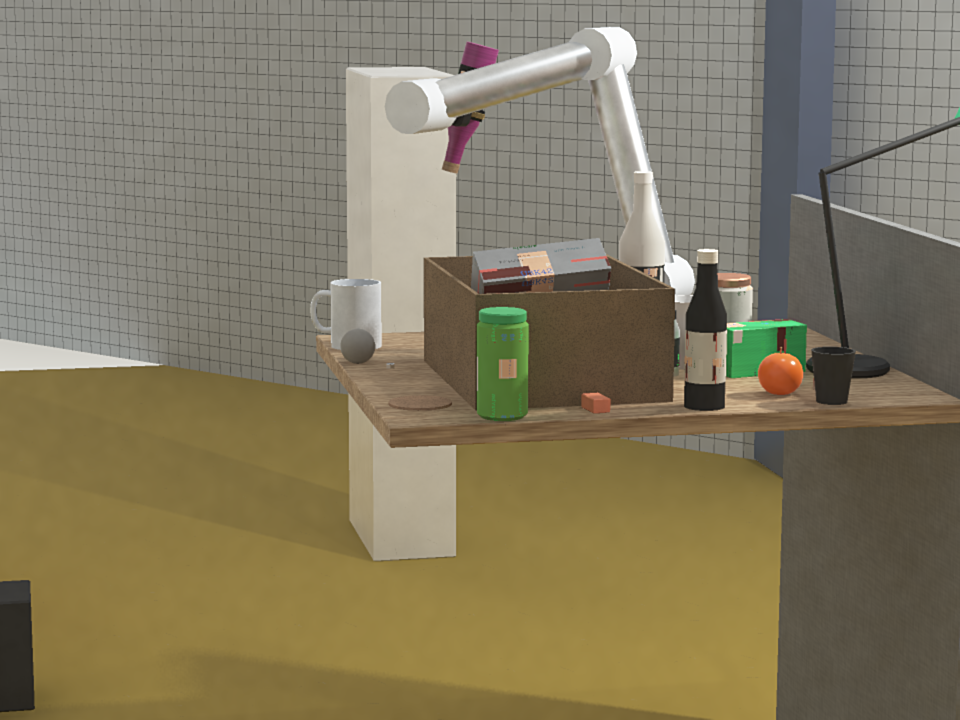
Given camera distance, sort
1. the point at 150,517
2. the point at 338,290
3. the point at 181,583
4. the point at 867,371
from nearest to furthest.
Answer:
the point at 867,371 → the point at 338,290 → the point at 181,583 → the point at 150,517

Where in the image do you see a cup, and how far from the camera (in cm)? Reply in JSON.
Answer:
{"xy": [832, 374], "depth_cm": 319.8}

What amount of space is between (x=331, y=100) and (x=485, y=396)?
4137mm

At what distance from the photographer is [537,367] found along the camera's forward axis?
3.177 m

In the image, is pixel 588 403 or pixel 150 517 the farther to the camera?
pixel 150 517

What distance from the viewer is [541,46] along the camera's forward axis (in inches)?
258.55

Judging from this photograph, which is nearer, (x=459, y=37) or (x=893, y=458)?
(x=893, y=458)

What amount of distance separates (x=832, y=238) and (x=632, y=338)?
0.420 meters

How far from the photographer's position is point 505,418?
3.090 metres

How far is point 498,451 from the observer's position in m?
6.420

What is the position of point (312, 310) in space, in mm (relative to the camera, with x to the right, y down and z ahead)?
(-283, -84, 3677)

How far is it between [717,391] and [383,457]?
2.128 meters

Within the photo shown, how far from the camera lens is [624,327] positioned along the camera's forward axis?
319.4 centimetres

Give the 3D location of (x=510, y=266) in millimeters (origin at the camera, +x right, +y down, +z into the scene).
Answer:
(46, -141, 3281)

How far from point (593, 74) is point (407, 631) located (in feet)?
4.969

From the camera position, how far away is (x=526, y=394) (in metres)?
3.107

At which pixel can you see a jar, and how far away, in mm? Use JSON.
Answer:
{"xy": [502, 364], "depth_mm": 3075}

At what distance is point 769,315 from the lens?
6148mm

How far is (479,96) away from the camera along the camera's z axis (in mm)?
3633
